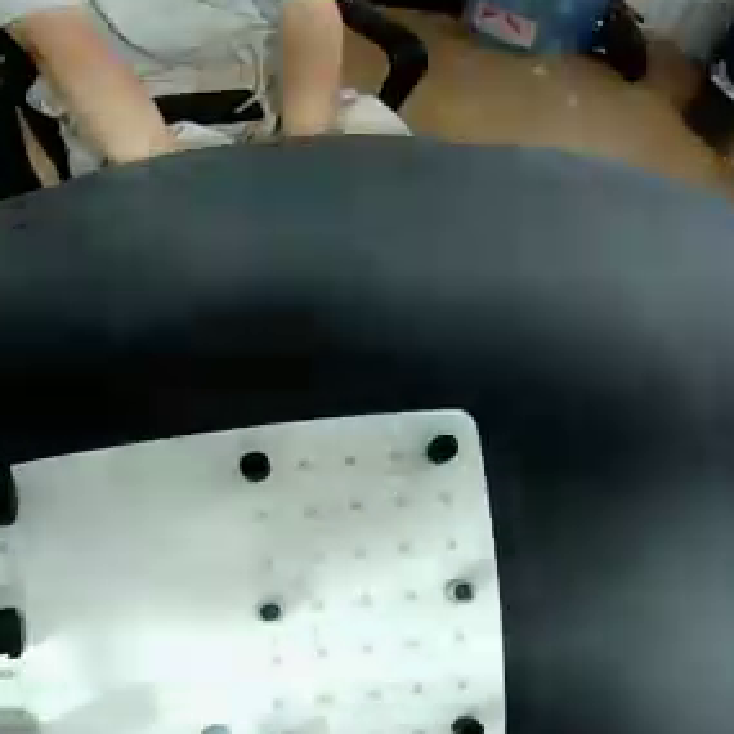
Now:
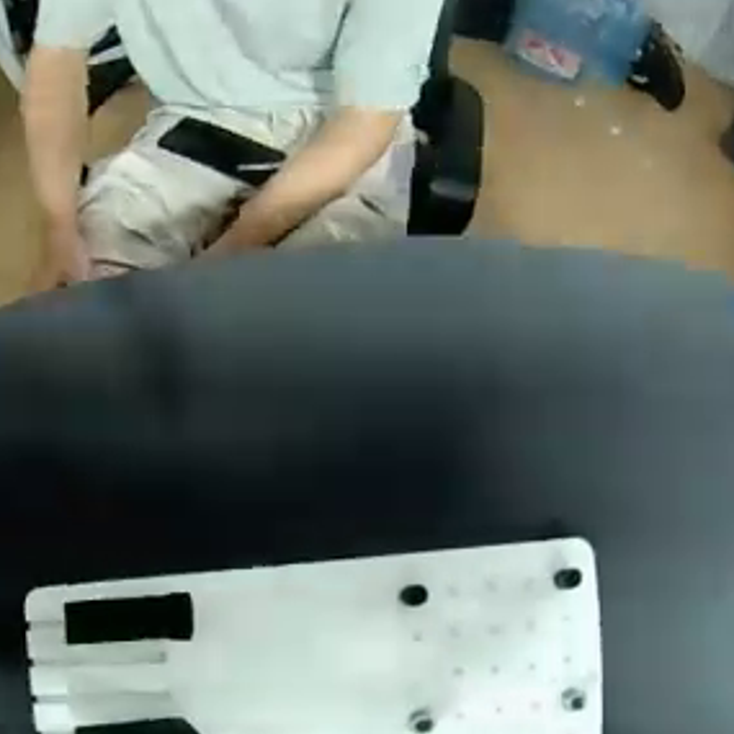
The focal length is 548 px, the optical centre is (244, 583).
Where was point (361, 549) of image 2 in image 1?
[209, 426]
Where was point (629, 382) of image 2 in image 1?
[519, 260]
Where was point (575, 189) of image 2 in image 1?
hidden
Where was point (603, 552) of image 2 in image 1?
[492, 425]
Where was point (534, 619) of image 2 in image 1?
[405, 496]
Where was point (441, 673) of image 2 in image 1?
[294, 556]
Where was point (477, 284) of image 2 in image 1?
[346, 175]
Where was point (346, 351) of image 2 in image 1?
[200, 241]
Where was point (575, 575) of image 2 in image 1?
[450, 444]
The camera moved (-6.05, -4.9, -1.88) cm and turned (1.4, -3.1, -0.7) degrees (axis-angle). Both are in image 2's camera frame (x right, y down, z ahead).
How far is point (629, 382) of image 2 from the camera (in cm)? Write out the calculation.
Same point in image 1: (519, 260)
Lens distortion: too large to triangulate
Estimated depth ~ 23.9 cm
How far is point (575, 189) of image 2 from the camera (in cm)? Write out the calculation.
Same point in image 1: hidden, so can't triangulate
Estimated depth ~ 90.6 cm
